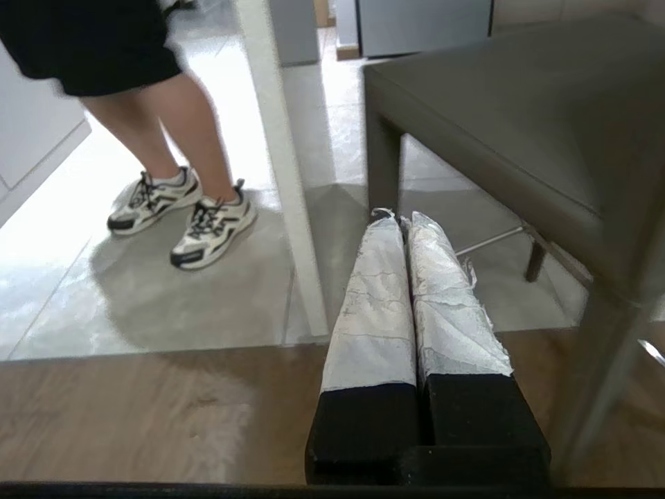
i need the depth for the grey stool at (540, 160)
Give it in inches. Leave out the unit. 14.4
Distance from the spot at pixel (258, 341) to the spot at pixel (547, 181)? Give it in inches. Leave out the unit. 29.2
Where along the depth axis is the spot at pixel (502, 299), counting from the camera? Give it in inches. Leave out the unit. 38.5
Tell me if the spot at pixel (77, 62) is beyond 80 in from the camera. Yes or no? no
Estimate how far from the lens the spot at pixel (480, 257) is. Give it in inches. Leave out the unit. 42.7
